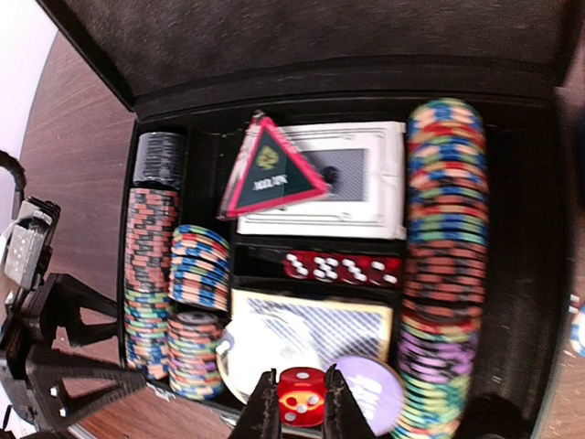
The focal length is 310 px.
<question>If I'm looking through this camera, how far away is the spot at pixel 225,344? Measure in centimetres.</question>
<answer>Around 16.8 cm</answer>
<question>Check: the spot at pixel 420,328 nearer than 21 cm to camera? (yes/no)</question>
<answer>Yes</answer>
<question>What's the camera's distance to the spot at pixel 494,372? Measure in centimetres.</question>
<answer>Around 14.2 cm</answer>
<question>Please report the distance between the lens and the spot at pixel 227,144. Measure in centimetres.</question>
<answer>Around 21.4 cm</answer>
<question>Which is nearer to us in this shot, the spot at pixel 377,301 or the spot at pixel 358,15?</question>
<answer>The spot at pixel 358,15</answer>
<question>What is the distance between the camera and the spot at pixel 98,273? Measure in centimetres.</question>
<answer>Around 26.0 cm</answer>
